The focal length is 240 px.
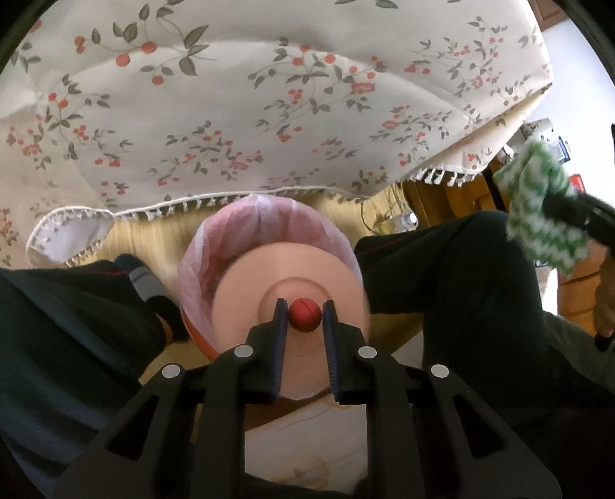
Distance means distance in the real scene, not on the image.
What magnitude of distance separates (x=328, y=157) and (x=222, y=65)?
20.8cm

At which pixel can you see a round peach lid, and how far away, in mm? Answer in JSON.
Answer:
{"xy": [292, 268], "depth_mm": 146}

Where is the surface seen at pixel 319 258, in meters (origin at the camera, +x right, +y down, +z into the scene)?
(0.010, 0.004, 0.156)

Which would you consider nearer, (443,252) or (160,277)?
(443,252)

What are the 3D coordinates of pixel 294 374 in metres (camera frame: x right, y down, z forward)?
(-0.005, 0.061, 0.108)

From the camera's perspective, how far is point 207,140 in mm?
216

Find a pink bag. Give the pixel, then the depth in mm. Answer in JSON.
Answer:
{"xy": [269, 218], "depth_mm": 406}

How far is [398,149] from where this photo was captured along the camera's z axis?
32.5 centimetres

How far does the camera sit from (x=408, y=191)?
91.0 cm

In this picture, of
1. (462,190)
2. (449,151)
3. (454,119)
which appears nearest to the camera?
(454,119)

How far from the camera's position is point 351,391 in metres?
0.064

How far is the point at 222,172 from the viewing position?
0.287 meters

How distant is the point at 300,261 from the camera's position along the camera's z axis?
0.152 meters

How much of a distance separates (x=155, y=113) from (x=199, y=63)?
2.76 inches

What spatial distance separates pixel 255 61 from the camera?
13.4 cm

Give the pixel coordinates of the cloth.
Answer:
[538, 203]

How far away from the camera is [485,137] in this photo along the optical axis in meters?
0.280

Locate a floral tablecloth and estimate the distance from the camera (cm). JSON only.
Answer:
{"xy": [269, 115], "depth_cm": 20.0}

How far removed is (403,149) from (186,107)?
309 mm

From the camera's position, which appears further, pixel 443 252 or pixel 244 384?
pixel 443 252

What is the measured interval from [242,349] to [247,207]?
0.306 meters
